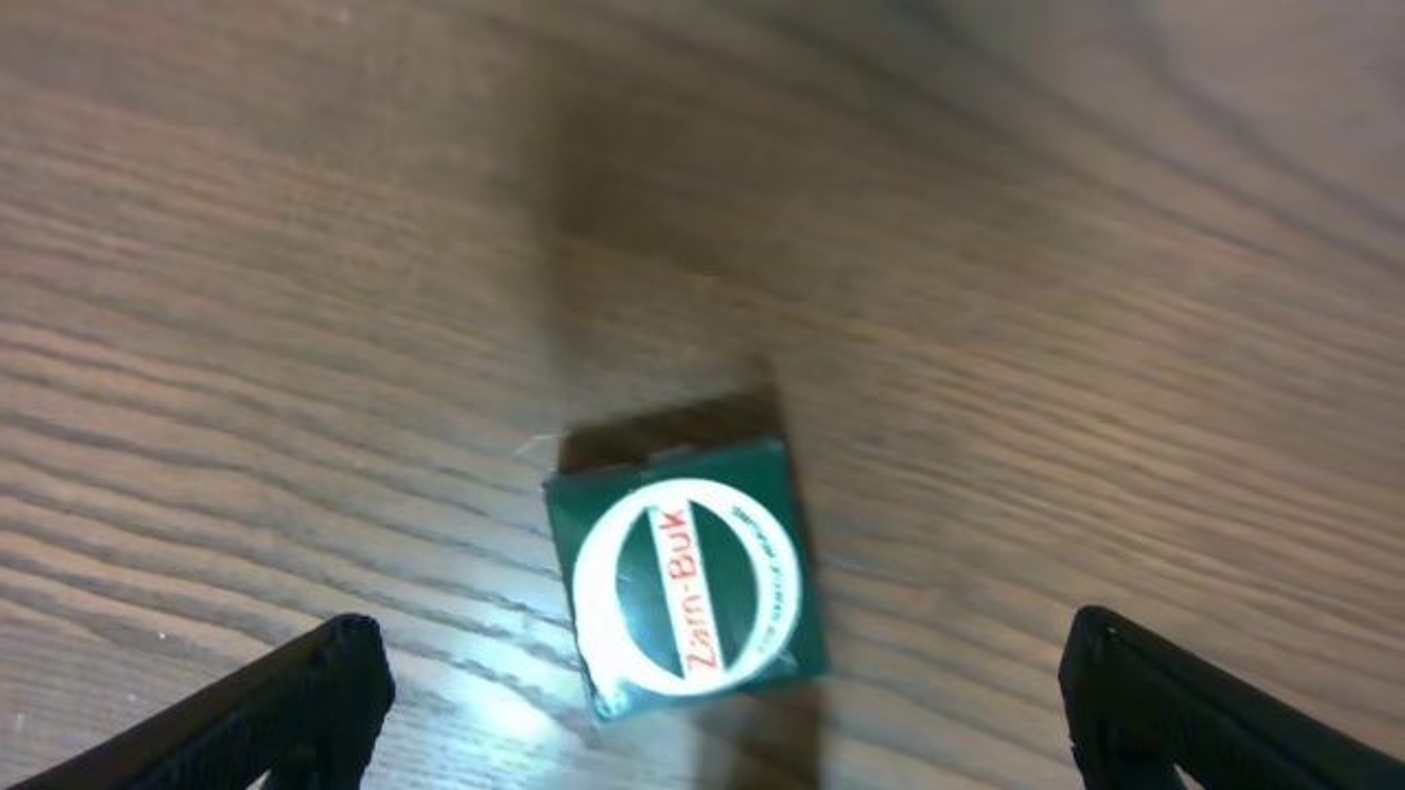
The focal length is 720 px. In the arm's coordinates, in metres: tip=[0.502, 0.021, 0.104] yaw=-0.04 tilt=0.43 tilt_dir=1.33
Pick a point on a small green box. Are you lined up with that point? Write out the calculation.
Small green box: at (686, 576)
Going straight down, the gripper lands at: (674, 519)
Error right in the picture ≈ 0.003 m
Error up in the picture ≈ -0.014 m
Picture right, in the arm's axes = (cos(yaw), sin(yaw)) = (cos(-0.04), sin(-0.04)) = (0.999, -0.040)
Picture up, in the arm's axes = (-sin(yaw), cos(yaw)) = (0.040, 0.999)
Move = error right × picture right + error up × picture up = 0.003 × (0.999, -0.040) + (-0.014) × (0.040, 0.999) = (0.002, -0.014) m
Target = tip + move = (0.502, 0.021) + (0.002, -0.014) = (0.504, 0.007) m
Distance to move = √(0.002² + (-0.014)²) = 0.014 m
Lined up (within 0.02 m)? 0.014 < 0.02, so yes
